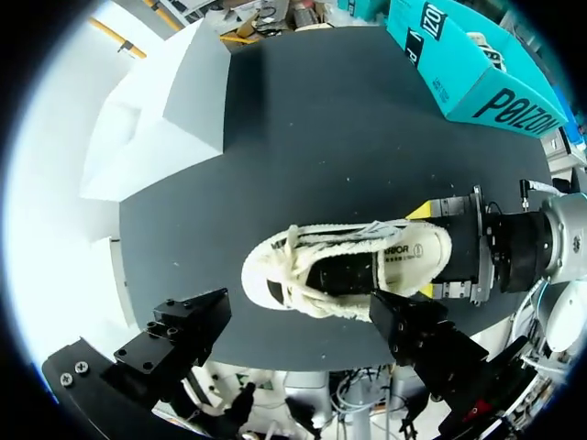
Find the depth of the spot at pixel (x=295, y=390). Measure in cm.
Approximately 68.2 centimeters
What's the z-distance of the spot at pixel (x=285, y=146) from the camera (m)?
Approximately 0.268 meters
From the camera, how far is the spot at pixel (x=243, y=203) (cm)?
Approximately 27.8 centimeters
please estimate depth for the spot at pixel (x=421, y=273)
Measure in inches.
Approximately 7.7 inches
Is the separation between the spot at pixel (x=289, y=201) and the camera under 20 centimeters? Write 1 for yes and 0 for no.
0
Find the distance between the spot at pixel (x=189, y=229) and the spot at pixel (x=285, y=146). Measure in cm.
Approximately 21.3 centimeters
